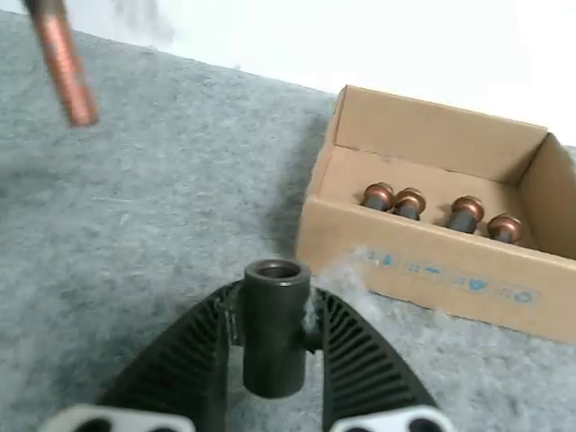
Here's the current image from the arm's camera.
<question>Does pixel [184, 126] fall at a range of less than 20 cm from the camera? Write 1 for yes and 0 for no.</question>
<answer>0</answer>
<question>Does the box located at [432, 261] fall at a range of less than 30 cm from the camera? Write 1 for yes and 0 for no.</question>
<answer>1</answer>
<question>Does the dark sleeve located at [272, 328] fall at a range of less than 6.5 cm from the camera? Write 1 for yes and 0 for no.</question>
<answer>0</answer>
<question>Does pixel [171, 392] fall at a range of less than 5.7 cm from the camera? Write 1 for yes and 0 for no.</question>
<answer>0</answer>
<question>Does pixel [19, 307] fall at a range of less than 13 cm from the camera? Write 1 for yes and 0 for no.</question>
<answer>0</answer>
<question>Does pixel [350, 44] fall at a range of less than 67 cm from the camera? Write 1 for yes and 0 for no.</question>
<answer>1</answer>
